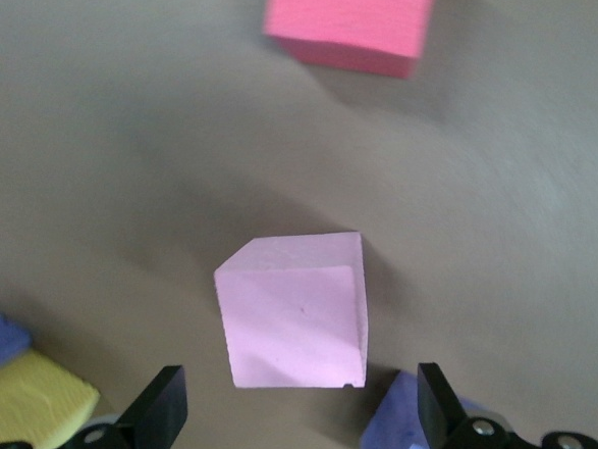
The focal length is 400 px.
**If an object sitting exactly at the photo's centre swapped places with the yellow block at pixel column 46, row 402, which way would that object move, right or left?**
left

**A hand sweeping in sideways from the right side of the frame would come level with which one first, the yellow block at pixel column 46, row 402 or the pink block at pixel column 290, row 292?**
the pink block

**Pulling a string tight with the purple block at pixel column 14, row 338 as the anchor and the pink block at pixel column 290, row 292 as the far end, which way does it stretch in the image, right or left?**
right

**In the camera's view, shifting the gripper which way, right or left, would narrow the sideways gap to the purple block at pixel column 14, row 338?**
left

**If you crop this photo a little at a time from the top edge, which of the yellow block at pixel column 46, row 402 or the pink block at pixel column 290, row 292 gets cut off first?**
the pink block

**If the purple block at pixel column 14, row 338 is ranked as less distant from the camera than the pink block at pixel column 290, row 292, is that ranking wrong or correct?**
wrong

